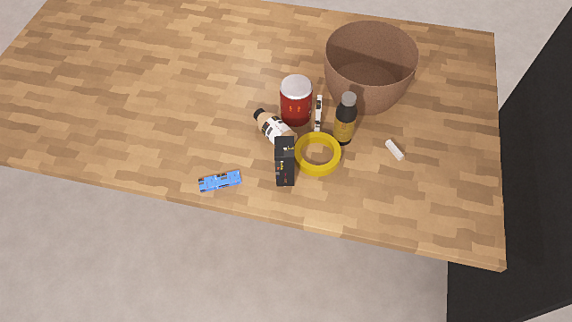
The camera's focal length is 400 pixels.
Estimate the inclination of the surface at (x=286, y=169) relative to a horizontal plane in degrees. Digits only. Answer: 90
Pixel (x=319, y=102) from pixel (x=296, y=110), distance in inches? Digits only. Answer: 2.5
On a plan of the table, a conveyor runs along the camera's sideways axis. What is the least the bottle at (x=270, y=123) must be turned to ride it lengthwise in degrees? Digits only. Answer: 50
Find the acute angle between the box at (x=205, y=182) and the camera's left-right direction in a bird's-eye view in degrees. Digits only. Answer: 15
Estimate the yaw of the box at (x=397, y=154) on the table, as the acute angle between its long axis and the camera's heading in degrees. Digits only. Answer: 28
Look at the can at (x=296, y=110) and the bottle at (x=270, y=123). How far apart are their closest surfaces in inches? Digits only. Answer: 0.5
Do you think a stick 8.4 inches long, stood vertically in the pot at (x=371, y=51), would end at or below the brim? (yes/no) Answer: No
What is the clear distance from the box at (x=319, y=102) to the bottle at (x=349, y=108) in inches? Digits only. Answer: 1.2
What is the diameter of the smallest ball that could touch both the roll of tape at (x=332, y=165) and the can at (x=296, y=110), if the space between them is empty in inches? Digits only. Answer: 1.5
